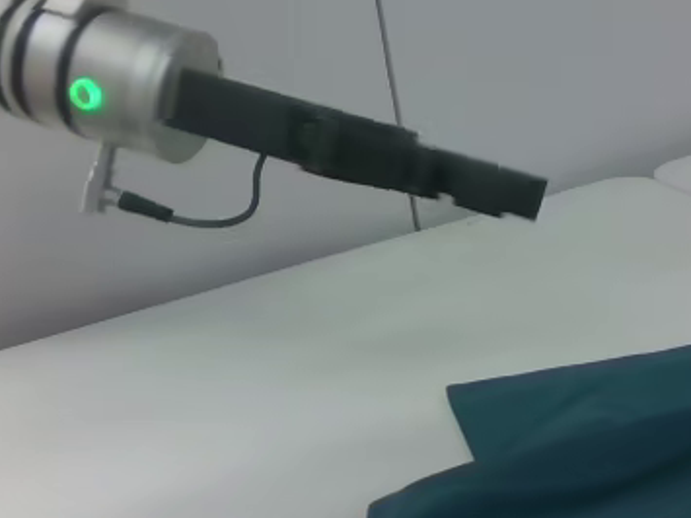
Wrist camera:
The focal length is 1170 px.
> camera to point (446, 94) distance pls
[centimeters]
86.3cm
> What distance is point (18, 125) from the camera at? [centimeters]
79.1cm
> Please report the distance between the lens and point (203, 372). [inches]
27.7in
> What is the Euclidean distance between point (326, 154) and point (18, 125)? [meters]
0.424m
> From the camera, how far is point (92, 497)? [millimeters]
584mm
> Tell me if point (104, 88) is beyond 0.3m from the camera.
yes
